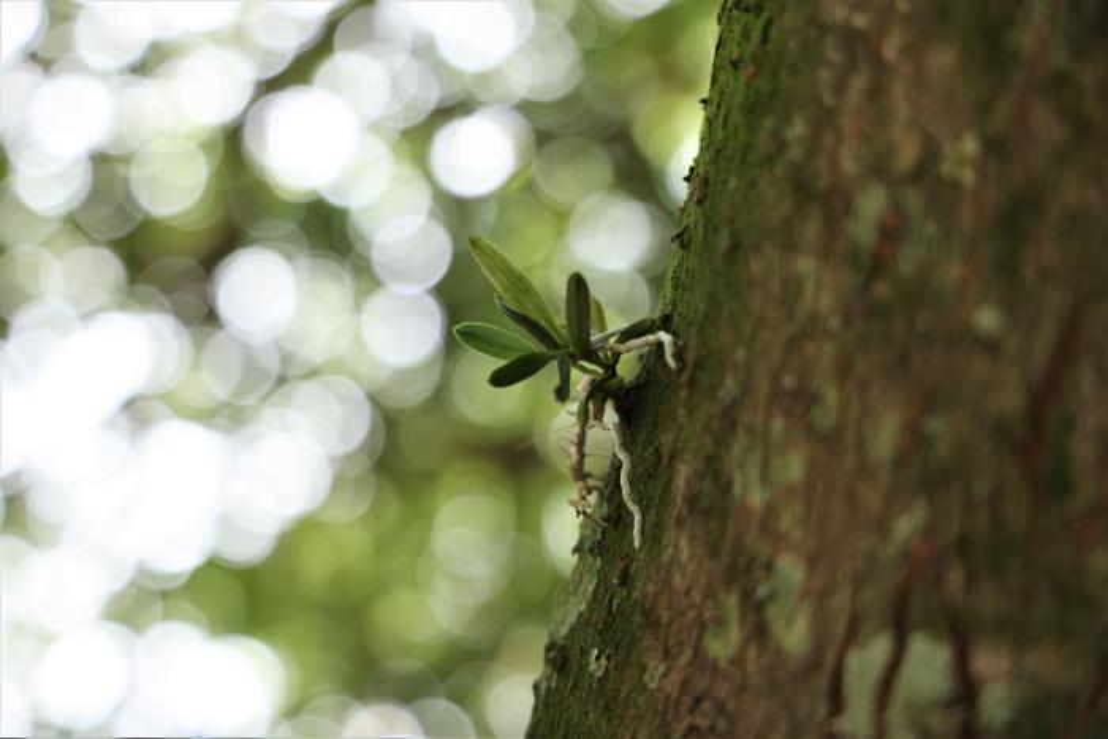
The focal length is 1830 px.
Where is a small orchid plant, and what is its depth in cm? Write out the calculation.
Location: (569, 356)
Endpoints: (477, 236), (641, 540)
Size in the image = √((641 - 477)² + (540 - 236)²) = 345 px
Real size ≈ 9.5 cm
Depth = focal length × real size / size in the image = 1830 × 9.5 / 345 = 50.4 cm
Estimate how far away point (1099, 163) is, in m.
0.39
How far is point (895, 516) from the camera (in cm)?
39.1
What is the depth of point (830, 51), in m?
0.42
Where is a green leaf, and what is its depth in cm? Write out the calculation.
Location: (513, 285)
Endpoints: (470, 236), (564, 342)
Size in the image = √((564 - 470)² + (342 - 236)²) = 142 px
Real size ≈ 4.1 cm
Depth = focal length × real size / size in the image = 1830 × 4.1 / 142 = 52.8 cm
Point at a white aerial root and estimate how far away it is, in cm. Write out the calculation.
Location: (626, 475)
Endpoints: (610, 401), (638, 546)
Size in the image = √((638 - 610)² + (546 - 401)²) = 148 px
Real size ≈ 3.8 cm
Depth = focal length × real size / size in the image = 1830 × 3.8 / 148 = 47.0 cm
